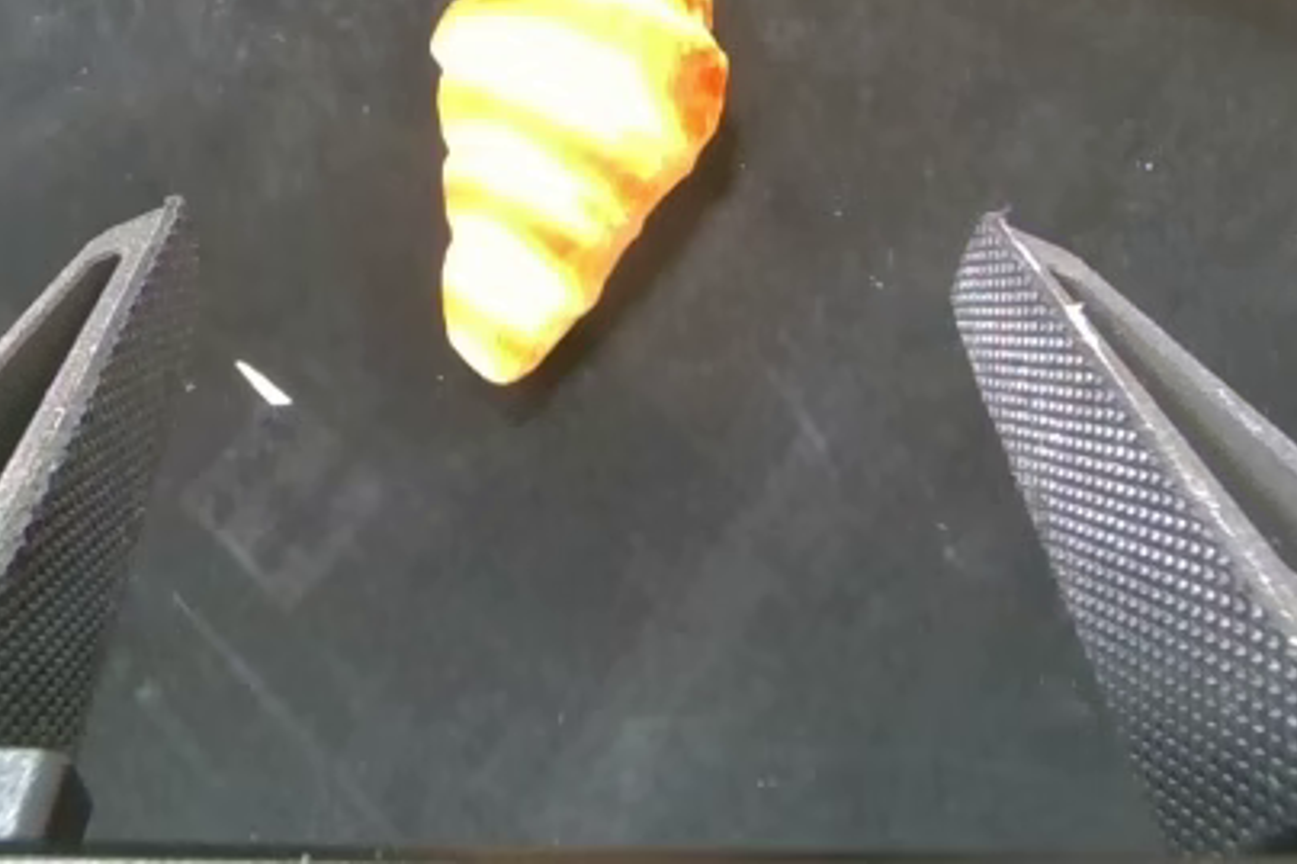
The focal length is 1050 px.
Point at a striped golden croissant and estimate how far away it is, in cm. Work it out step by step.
Pixel: (582, 59)
Edges: (448, 136), (718, 123)
Size in pixels = sqrt((718 - 448)^2 + (136 - 123)^2) = 270 px
Physical size: about 7.4 cm
Depth = focal length * physical size / size in pixels = 1050 * 7.4 / 270 = 28.8 cm
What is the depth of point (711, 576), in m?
0.27
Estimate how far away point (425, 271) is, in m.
0.32
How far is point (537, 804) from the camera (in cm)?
26.9
